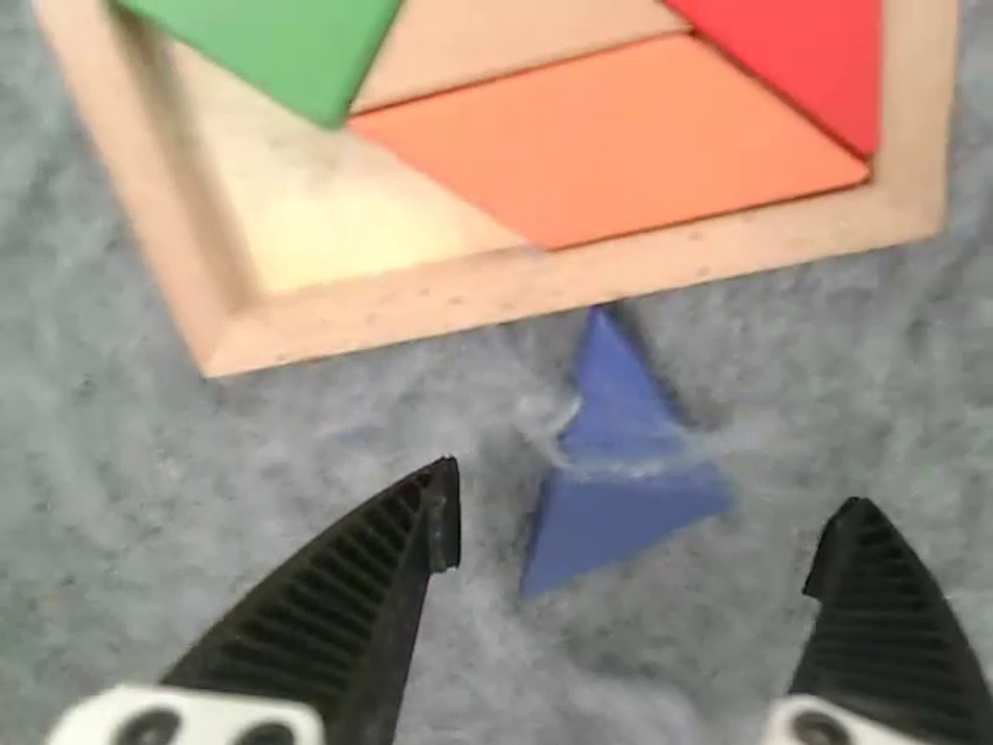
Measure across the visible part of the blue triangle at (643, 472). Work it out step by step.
Real span ≈ 3.5 cm
Endpoints: (556, 449), (727, 496)
Apparent span = √((727 - 556)² + (496 - 449)²) = 177 px
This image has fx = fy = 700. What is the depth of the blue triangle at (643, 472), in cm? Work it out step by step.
Distance from the camera = focal length × real span / apparent span = 700 × 3.5 / 177 = 13.8 cm
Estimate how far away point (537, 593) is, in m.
0.153
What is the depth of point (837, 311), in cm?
12.2
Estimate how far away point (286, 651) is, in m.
0.083
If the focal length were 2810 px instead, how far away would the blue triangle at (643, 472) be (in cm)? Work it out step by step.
Distance from the camera = focal length × real span / apparent span = 2810 × 3.5 / 177 = 55.6 cm
